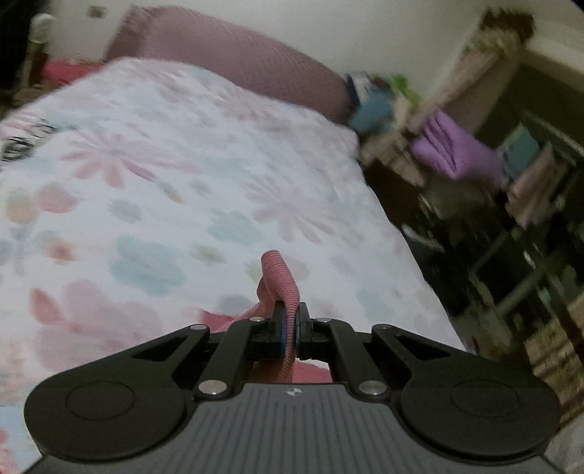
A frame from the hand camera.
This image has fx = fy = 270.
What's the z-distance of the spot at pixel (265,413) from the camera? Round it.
2 in
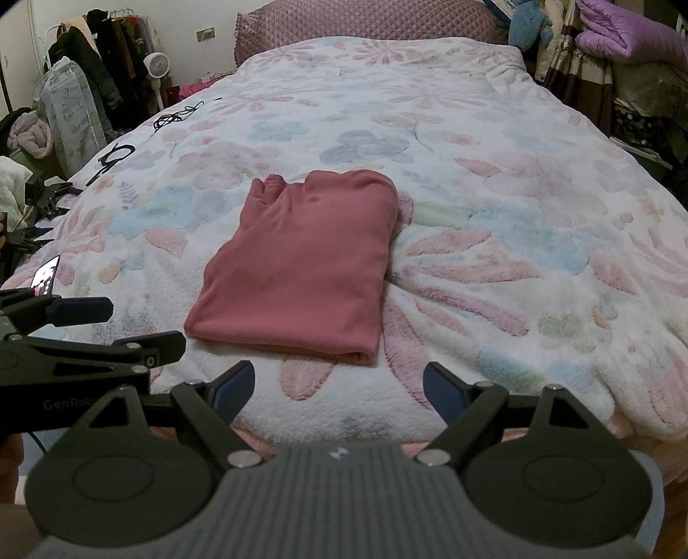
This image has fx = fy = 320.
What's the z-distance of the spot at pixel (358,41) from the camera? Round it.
57 in
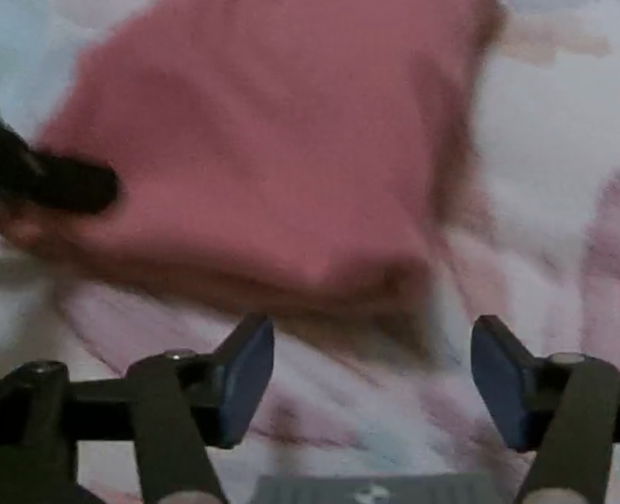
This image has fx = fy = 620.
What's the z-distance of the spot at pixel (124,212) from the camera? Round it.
8 in
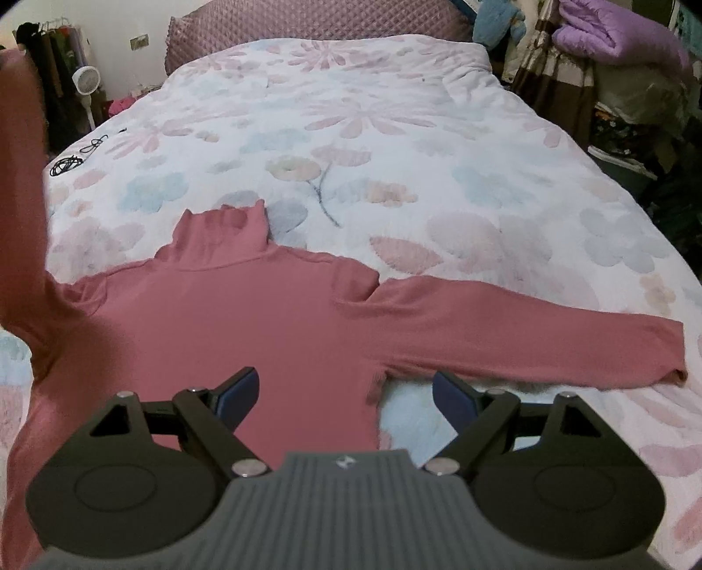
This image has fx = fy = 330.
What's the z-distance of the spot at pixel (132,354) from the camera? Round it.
11 in
